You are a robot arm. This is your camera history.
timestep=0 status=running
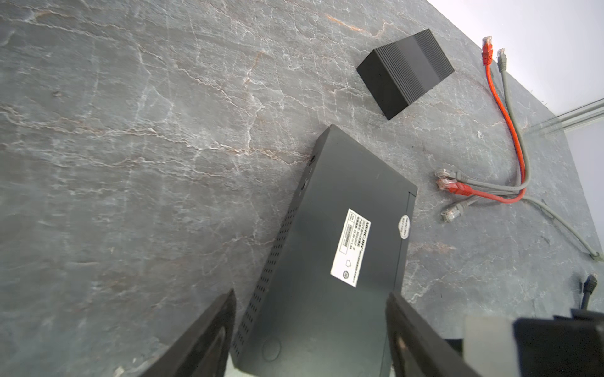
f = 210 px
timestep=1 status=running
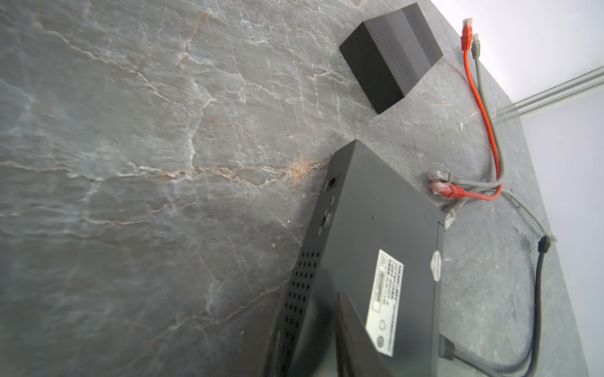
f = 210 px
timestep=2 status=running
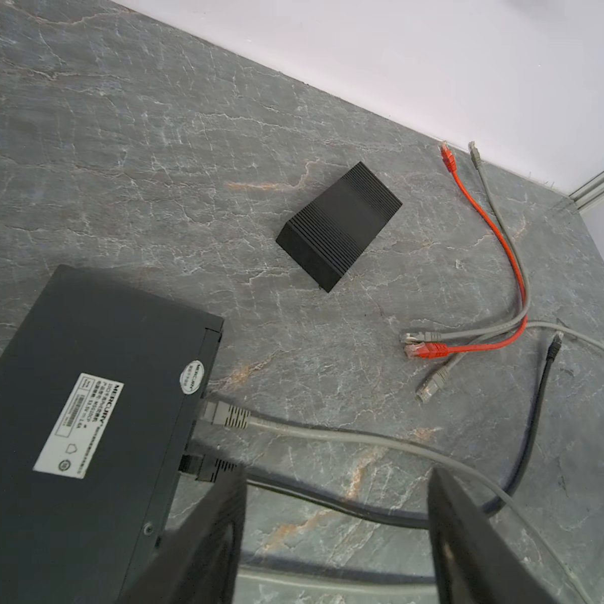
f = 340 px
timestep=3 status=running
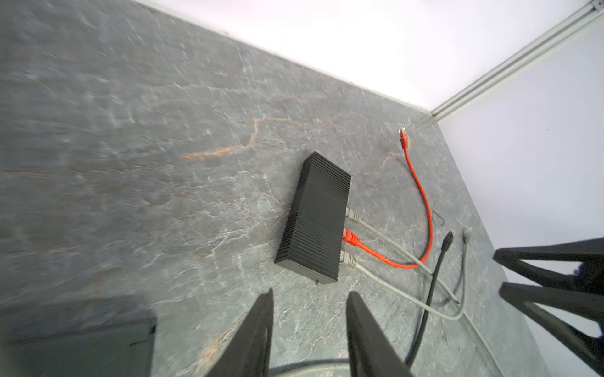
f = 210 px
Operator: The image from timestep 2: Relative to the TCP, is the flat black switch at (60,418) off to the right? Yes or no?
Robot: No
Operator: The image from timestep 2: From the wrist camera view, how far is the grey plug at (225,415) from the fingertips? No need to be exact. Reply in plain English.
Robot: Roughly 6 in.
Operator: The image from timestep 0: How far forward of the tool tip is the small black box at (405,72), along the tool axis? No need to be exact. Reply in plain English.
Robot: Something like 8 in.
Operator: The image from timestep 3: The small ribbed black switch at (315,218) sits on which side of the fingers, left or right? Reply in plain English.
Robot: Should be right.
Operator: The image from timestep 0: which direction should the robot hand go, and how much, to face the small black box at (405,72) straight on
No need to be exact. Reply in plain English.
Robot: Go 4 in to the right and 3 in up.
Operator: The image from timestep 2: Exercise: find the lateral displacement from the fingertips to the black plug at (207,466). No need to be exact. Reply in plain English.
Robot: Maybe 3 in to the left.
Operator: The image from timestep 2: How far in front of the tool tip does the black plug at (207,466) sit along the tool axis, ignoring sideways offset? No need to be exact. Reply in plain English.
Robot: 3 in forward.
